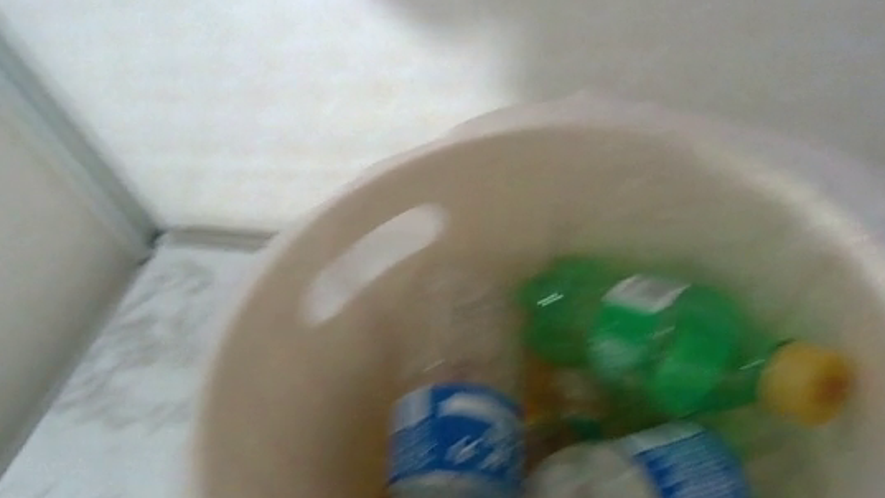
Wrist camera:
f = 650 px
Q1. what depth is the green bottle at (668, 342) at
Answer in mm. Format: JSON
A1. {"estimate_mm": 278}

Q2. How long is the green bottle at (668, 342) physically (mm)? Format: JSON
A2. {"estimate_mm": 156}

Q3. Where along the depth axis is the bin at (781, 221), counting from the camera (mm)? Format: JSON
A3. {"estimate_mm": 256}

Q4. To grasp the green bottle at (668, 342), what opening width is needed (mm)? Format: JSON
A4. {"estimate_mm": 60}

